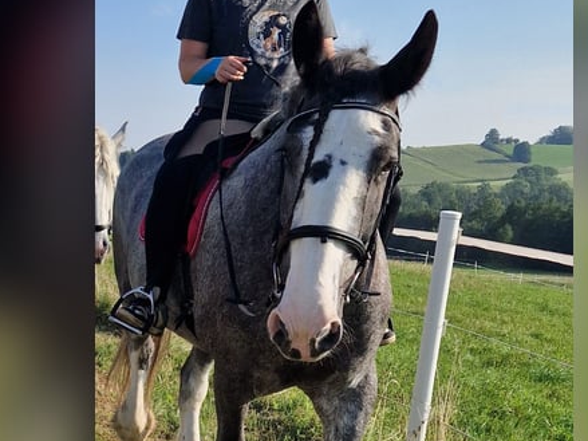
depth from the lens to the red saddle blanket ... 3.06 meters
